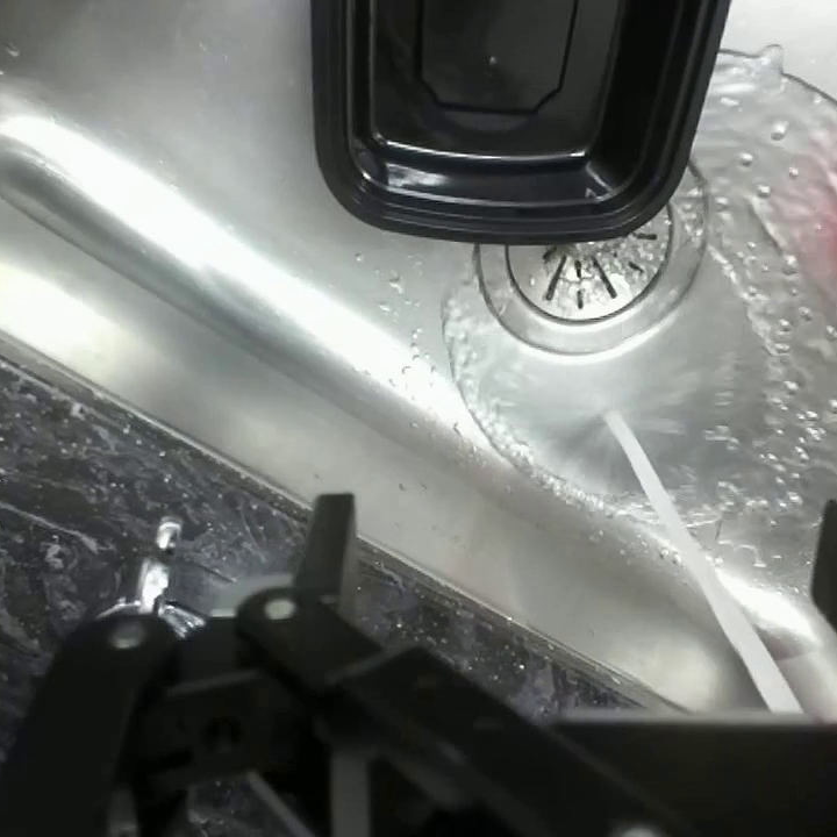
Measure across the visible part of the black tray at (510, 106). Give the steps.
Actual size ~ 14.7 cm
Edge pixels: (316, 122), (695, 122)
Apparent size = 695 - 316 = 379 px
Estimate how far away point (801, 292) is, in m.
0.435
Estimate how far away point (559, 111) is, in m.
0.371
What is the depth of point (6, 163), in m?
0.325
